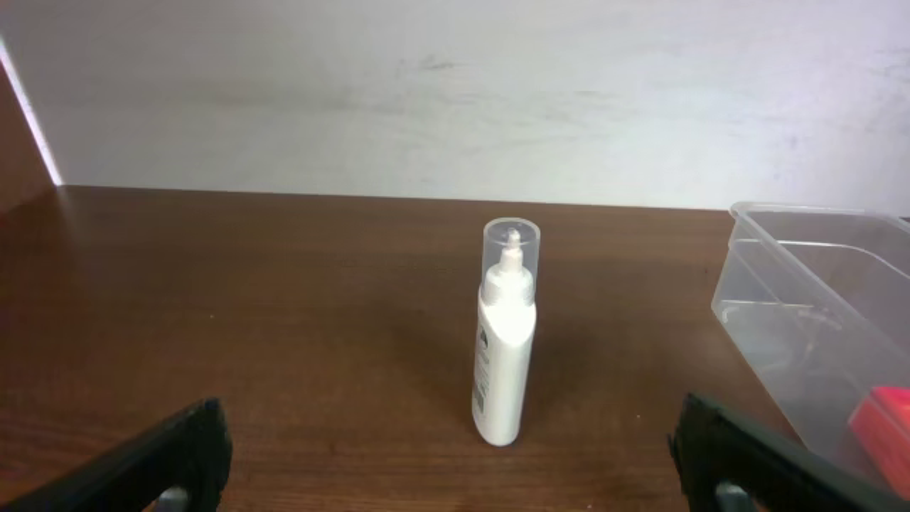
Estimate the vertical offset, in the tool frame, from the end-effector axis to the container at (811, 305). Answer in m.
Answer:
Down 0.082 m.
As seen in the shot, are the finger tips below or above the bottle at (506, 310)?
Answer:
Below.
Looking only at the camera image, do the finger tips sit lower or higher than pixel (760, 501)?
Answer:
Higher.
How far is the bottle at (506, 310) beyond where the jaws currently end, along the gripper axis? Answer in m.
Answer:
0.137 m.
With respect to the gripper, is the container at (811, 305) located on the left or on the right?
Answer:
Right.
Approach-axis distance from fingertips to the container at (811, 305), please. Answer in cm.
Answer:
17.7 cm.
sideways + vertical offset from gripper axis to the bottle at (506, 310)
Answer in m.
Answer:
Right 0.027 m and down 0.061 m.
